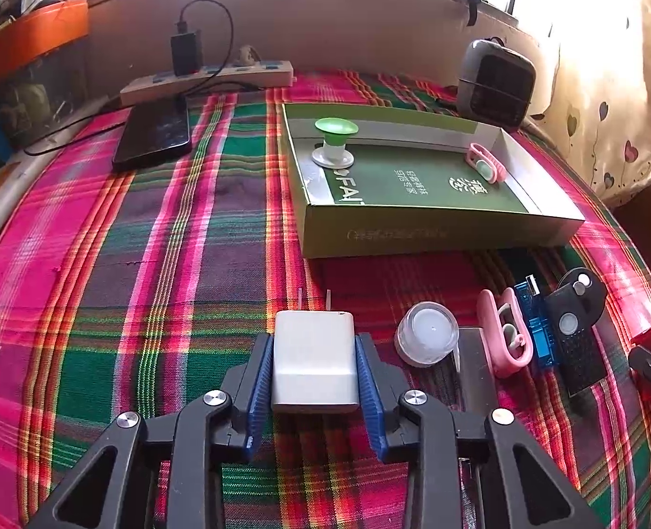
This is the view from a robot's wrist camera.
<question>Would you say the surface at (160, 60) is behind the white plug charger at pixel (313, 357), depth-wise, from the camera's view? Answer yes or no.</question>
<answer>yes</answer>
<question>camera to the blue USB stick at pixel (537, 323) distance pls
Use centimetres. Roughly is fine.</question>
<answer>It's 13 cm away.</answer>
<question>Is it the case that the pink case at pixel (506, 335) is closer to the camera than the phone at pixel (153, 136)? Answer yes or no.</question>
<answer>yes</answer>
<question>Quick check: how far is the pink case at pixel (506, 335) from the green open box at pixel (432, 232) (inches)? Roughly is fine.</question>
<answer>Somewhere around 3 in.</answer>
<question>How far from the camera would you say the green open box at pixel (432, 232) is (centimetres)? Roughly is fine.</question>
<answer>Its depth is about 16 cm.</answer>
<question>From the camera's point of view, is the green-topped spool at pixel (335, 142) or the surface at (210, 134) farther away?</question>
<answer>It would be the surface at (210, 134).</answer>
